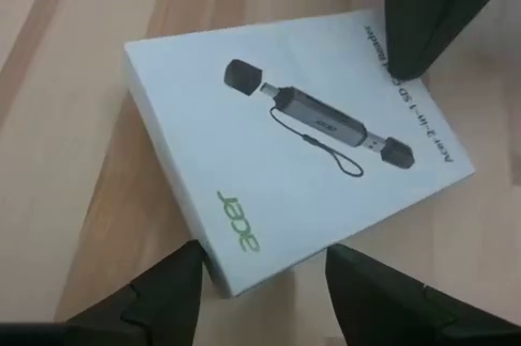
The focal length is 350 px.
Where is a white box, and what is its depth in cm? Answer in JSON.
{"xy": [273, 204], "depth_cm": 11.1}
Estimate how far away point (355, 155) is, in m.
0.128
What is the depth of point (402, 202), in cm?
12.8
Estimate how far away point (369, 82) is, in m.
0.143
